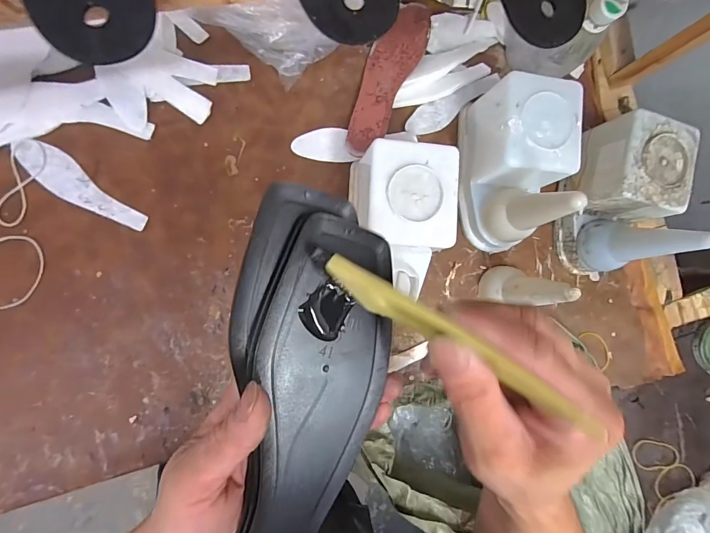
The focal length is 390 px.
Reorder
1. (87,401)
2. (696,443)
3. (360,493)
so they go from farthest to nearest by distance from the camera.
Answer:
(360,493) > (696,443) > (87,401)

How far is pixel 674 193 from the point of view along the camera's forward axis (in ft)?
1.571

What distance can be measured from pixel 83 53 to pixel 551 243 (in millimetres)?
583

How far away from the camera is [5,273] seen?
451mm

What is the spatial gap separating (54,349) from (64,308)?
0.048 m

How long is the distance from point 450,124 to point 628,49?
0.302 meters

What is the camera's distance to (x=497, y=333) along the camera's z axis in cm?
15.6

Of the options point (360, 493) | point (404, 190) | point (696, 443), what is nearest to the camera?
point (404, 190)

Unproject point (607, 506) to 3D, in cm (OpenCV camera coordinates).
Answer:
(37.3, 35.3, 57.5)

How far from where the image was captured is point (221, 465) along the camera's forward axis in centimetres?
18.4

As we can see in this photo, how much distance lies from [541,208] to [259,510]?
395mm

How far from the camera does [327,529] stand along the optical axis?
0.571 meters

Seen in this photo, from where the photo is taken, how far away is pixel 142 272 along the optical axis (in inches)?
18.85

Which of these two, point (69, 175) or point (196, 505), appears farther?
point (69, 175)

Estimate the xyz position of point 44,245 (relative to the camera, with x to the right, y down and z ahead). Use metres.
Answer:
(-0.364, -0.024, 0.458)

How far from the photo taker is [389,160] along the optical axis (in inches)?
16.43

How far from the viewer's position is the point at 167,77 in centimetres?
46.2

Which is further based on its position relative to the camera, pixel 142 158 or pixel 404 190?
pixel 142 158

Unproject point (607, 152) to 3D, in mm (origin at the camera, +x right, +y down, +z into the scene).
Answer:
(326, -147, 503)

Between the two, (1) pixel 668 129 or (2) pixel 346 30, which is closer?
(2) pixel 346 30

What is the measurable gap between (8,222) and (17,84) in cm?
15.7

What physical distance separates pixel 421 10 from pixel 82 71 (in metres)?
0.429

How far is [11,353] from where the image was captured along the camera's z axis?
0.448 metres
